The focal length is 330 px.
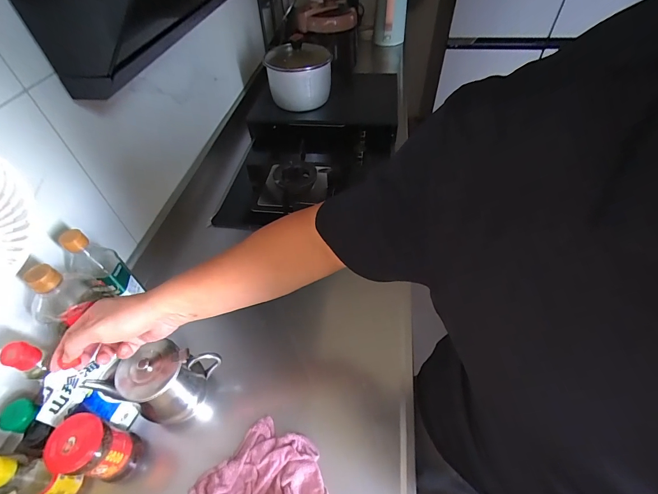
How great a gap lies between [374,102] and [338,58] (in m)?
0.194

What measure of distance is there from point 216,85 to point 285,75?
0.231 meters

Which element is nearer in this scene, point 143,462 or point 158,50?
point 143,462

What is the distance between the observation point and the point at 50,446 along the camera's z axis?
386 millimetres

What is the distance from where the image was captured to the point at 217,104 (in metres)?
1.033

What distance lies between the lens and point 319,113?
3.495ft

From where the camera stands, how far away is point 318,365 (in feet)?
2.385

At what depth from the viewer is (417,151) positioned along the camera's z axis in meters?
0.269

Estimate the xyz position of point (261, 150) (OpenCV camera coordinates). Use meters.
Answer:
(-0.229, -0.323, 1.089)

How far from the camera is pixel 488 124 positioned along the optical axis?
9.71 inches

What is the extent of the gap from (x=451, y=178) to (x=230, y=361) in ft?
1.905

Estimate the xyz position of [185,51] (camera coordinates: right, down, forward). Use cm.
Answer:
(-34.4, -46.5, 76.6)

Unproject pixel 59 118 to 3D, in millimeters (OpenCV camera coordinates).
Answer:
(-428, -203, 504)

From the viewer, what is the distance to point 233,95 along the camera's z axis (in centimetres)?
111.2

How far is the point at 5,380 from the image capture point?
453mm

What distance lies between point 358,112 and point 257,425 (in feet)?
3.283

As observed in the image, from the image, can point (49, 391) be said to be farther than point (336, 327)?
No

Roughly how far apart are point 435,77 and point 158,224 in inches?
77.86

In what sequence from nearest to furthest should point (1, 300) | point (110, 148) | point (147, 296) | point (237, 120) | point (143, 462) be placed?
point (147, 296) → point (1, 300) → point (143, 462) → point (110, 148) → point (237, 120)

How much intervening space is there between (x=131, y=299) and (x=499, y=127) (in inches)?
16.74

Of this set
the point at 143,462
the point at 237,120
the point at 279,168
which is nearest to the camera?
the point at 143,462

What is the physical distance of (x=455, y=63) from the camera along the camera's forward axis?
4.939 ft
